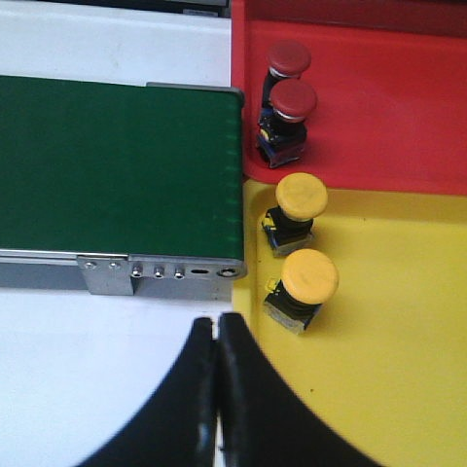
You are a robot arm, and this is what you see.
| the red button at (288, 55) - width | 3.6 centimetres. |
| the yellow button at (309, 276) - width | 3.7 centimetres. |
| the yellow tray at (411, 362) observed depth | 36.2 centimetres. |
